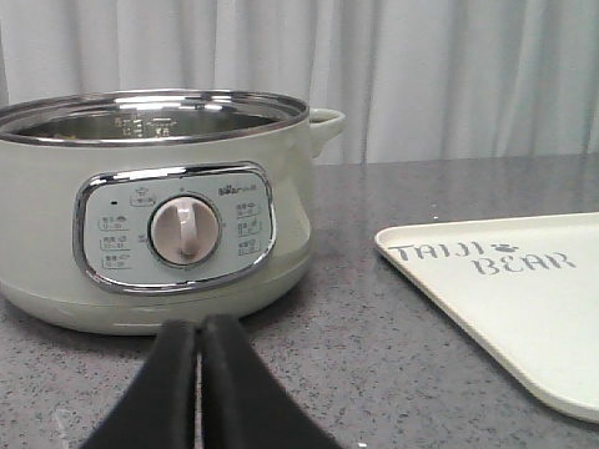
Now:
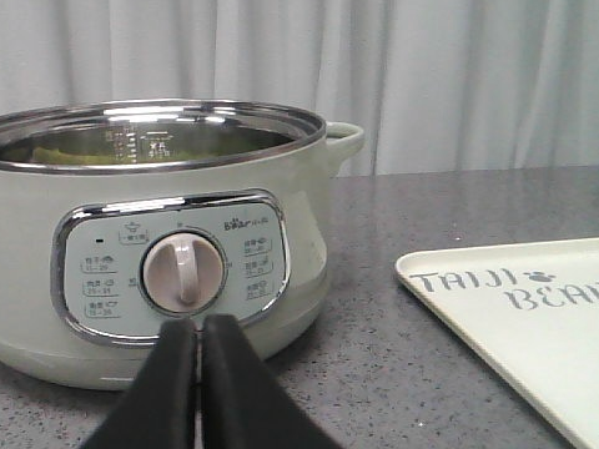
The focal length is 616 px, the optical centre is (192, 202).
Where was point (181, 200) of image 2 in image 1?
[183, 169]
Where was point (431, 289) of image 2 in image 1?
[406, 259]
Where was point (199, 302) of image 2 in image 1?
[198, 256]
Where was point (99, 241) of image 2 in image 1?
[113, 203]
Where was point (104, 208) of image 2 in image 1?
[117, 176]
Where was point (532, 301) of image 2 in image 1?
[494, 267]
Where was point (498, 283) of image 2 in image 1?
[467, 253]
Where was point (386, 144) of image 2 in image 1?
[375, 133]
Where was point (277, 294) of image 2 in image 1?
[265, 251]
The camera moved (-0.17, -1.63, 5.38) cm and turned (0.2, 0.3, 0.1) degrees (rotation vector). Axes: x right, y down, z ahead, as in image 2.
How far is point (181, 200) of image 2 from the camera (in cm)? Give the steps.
In image 1: (183, 169)
Lens distortion: small
With the camera's turn undone = (183, 169) rotated by (-0.2, -0.3, -0.1) degrees = (180, 171)
Parallax in y = 171 - 200 = -29 px
Pixels from centre = 171 - 202 = -31 px
Depth = (focal length * move down - pixels from centre * move ahead) / parallax = (616 * (-1.63) - (-31) * 5.38) / (-29) = (-1004.08 - (-166.78)) / (-29) = -837.3 / (-29) = 28.9 cm
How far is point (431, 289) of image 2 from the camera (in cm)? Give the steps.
In image 1: (406, 259)
Lens distortion: small
With the camera's turn undone = (406, 259) rotated by (-0.2, -0.3, -0.1) degrees = (403, 261)
Parallax in x = 403 - 431 = -28 px
Pixels from centre = 403 - 192 = 211 px
Depth = (focal length * move right - pixels from centre * move ahead) / parallax = (616 * (-0.17) - 211 * 5.38) / (-28) = (-104.72 - 1135.18) / (-28) = -1239.9 / (-28) = 44.3 cm
